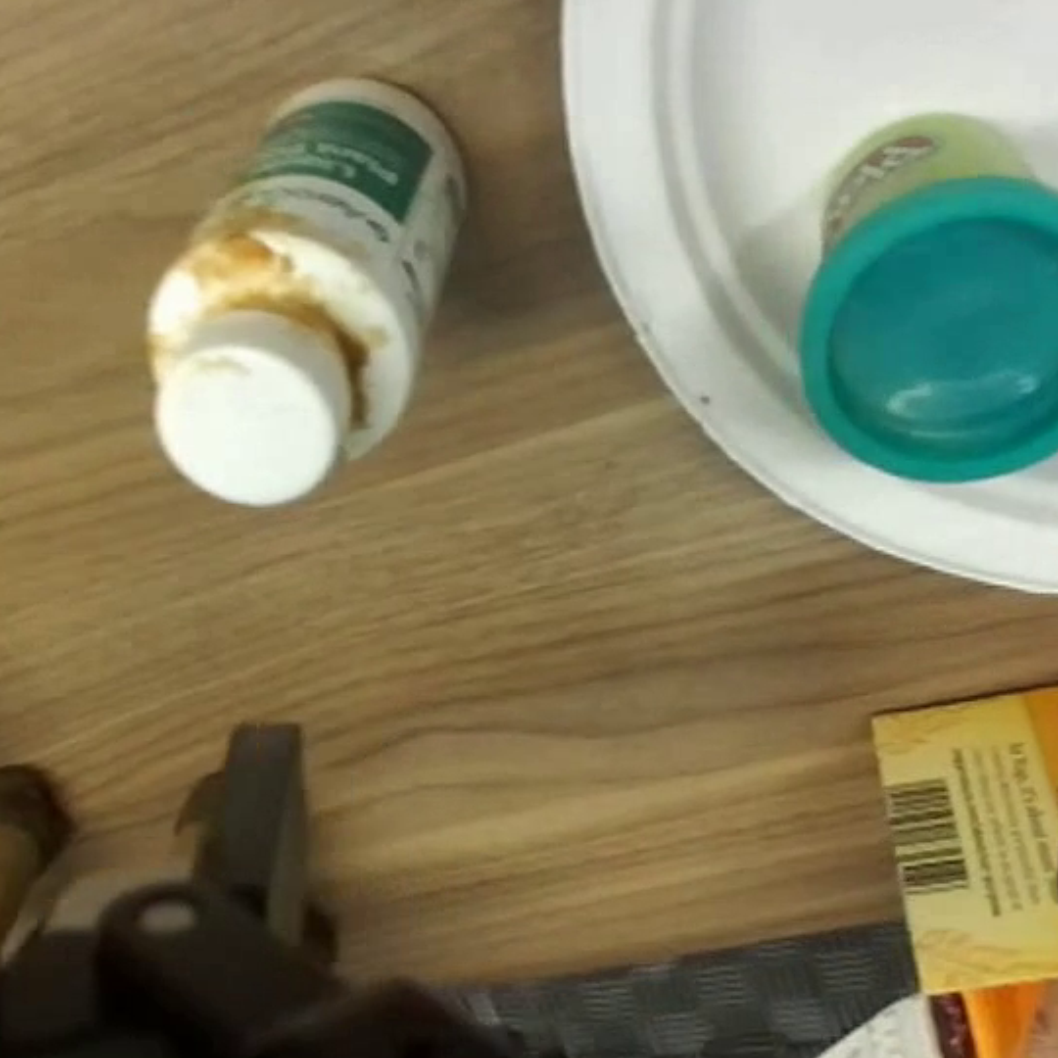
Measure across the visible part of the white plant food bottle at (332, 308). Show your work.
Physical span ≈ 3.9 cm
Edge pixels: (203, 222), (419, 367)
Span in the image = √((419 − 203)² + (367 − 222)²) = 260 px
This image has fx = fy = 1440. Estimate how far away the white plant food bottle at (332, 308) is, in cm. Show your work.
Distance = focal length × physical span ÷ span in the image = 1440 × 3.9 ÷ 260 = 21.6 cm
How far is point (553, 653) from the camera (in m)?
0.35
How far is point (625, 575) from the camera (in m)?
0.33
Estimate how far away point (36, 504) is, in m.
0.34
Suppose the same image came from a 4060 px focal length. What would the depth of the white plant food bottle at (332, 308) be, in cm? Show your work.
Distance = focal length × physical span ÷ span in the image = 4060 × 3.9 ÷ 260 = 60.9 cm
